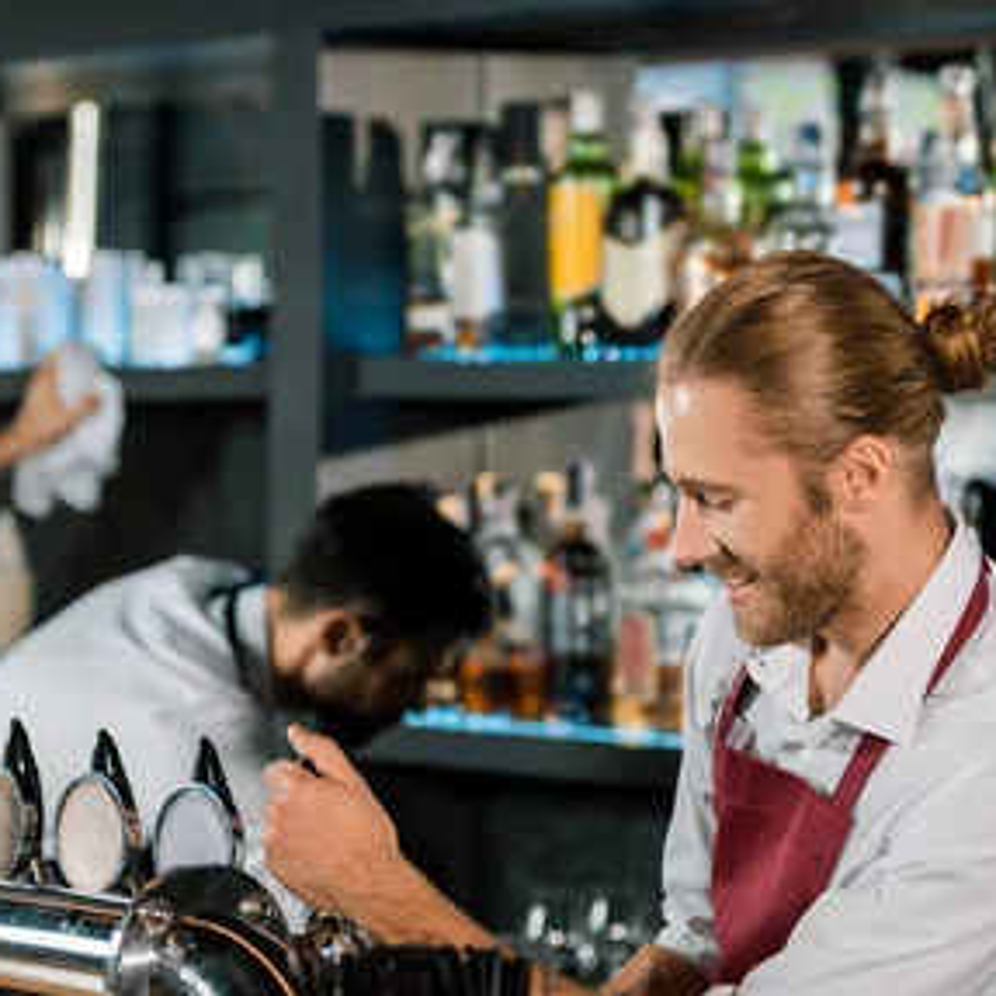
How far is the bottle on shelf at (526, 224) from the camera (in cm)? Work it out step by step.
Edges: (526, 100), (524, 347)
Real size ~ 30.5 cm
Size in the image = sqrt((526 - 524)**2 + (347 - 100)**2) = 247 px
Focal length ~ 3070 px
Distance = focal length * real size / size in the image = 3070 * 30.5 / 247 = 379.1 cm
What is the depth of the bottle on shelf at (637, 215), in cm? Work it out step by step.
Edges: (658, 117), (619, 343)
Real size ~ 27.3 cm
Size in the image = sqrt((658 - 619)**2 + (343 - 117)**2) = 229 px
Distance = focal length * real size / size in the image = 3070 * 27.3 / 229 = 366.0 cm
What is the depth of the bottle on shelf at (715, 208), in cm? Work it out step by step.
Edges: (722, 127), (683, 311)
Real size ~ 22.3 cm
Size in the image = sqrt((722 - 683)**2 + (311 - 127)**2) = 188 px
Distance = focal length * real size / size in the image = 3070 * 22.3 / 188 = 364.2 cm
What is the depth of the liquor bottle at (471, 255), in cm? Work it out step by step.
Edges: (474, 141), (482, 348)
Real size ~ 25.6 cm
Size in the image = sqrt((482 - 474)**2 + (348 - 141)**2) = 207 px
Distance = focal length * real size / size in the image = 3070 * 25.6 / 207 = 379.7 cm
